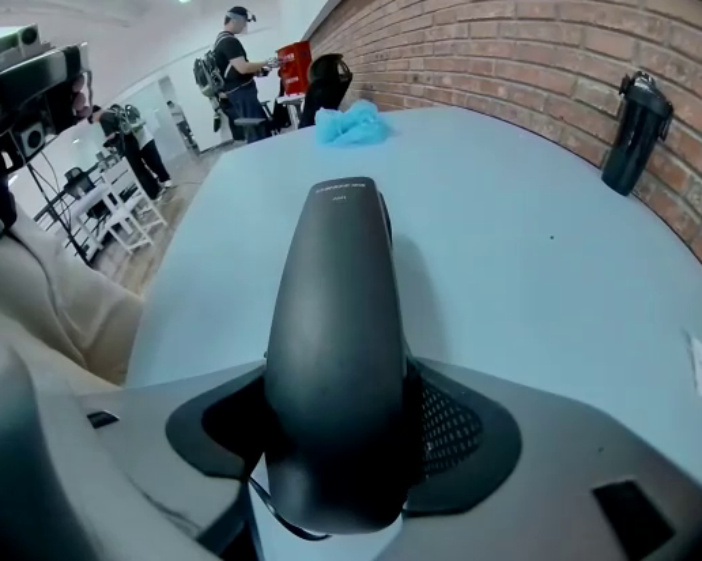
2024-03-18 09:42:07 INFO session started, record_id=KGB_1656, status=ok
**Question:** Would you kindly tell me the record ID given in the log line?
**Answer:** KGB_1656

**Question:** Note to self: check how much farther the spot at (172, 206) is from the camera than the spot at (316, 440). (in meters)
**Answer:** The gap is 1.861 m.

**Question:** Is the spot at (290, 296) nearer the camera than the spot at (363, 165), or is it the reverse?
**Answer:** Should be the spot at (290, 296).

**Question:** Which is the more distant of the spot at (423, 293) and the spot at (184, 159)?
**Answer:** It's the spot at (184, 159).

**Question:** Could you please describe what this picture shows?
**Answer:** A wide-angle view from a gripper over a pale table beside a brick wall, with a dark elongated object in front, a crumpled blue item and a dark bottle-like container further off, and people and chairs in the background.

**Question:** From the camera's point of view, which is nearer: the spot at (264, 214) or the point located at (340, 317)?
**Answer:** The point located at (340, 317) is nearer the lens.

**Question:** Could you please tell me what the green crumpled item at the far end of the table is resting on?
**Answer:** It's actually blue, and it's on the table.

